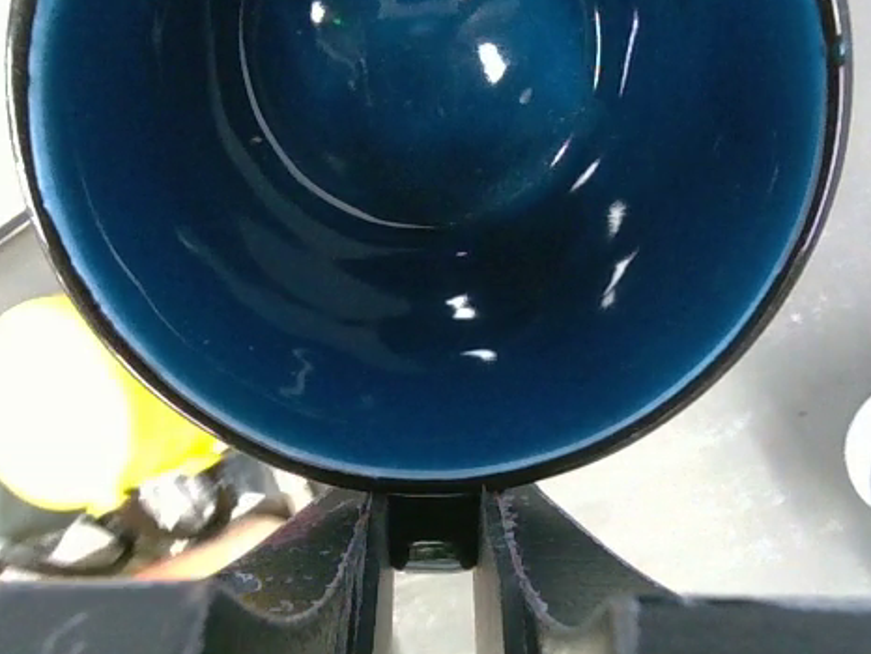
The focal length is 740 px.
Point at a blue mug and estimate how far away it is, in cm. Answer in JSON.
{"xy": [428, 184], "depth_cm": 15.0}
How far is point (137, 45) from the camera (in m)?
0.105
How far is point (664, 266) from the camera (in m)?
0.121
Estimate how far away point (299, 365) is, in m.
0.116
